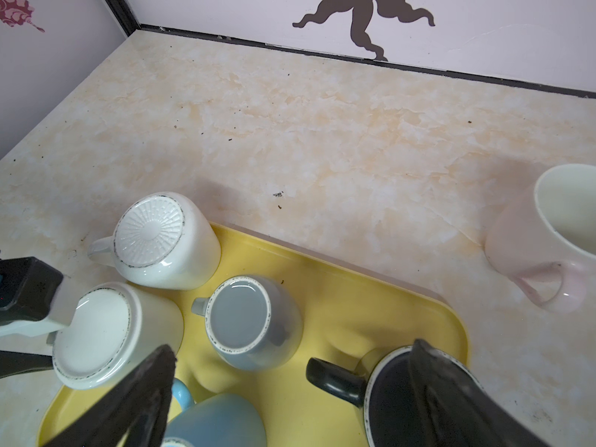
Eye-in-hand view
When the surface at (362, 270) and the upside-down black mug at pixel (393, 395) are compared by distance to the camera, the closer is the upside-down black mug at pixel (393, 395).
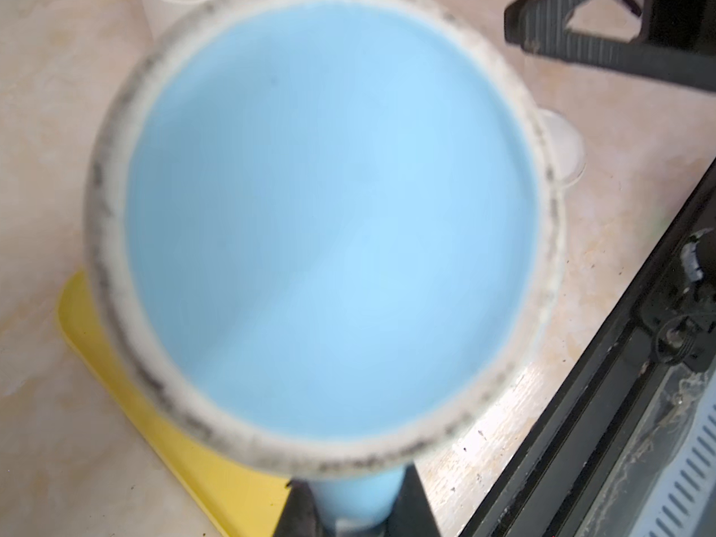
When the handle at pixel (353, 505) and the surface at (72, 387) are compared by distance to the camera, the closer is the handle at pixel (353, 505).
